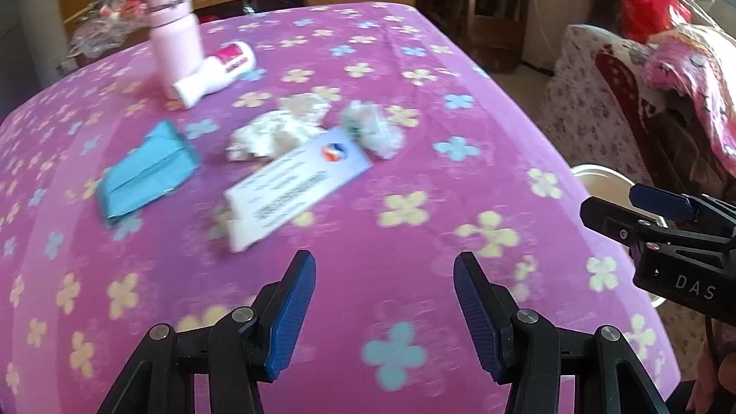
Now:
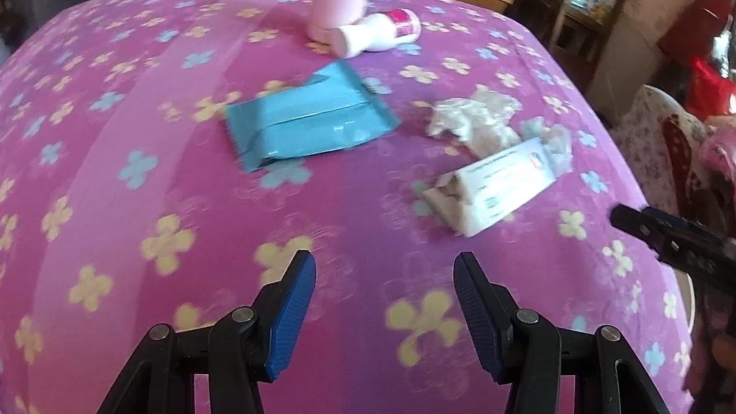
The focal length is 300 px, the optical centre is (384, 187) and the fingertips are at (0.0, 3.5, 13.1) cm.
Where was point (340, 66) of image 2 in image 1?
[167, 122]
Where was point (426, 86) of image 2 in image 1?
[255, 109]
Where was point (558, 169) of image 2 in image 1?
[380, 150]
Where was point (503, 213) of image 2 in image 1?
[281, 220]
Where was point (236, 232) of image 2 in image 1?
[99, 277]
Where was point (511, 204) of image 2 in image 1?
[294, 208]
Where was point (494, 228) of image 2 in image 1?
[278, 238]
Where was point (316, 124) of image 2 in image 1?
[140, 181]
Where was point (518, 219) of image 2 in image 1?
[318, 221]
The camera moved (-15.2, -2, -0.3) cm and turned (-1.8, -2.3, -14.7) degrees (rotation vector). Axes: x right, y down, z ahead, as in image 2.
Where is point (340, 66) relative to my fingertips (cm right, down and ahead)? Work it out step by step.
Match in image 1: (167, 122)
Lens distortion: too large to triangulate
Depth ≈ 25.5 cm
Right of the camera ≈ -4.0 cm
Down from the camera ≈ -11.0 cm
Offset = (right, down, depth) - fingertips = (-4.0, -11.0, 25.5) - (0.0, 3.5, 13.1) = (-4.0, -14.5, 12.4) cm
Between the fingers? no
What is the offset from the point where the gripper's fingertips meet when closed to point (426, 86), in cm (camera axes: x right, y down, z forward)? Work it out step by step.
Match in image 1: (255, 109)
Lens distortion: too large to triangulate
Depth ≈ 31.2 cm
Right of the camera ≈ 4.6 cm
Down from the camera ≈ -10.9 cm
Offset = (right, down, depth) - fingertips = (4.6, -10.9, 31.2) - (0.0, 3.5, 13.1) = (4.6, -14.4, 18.1) cm
Between the fingers? no
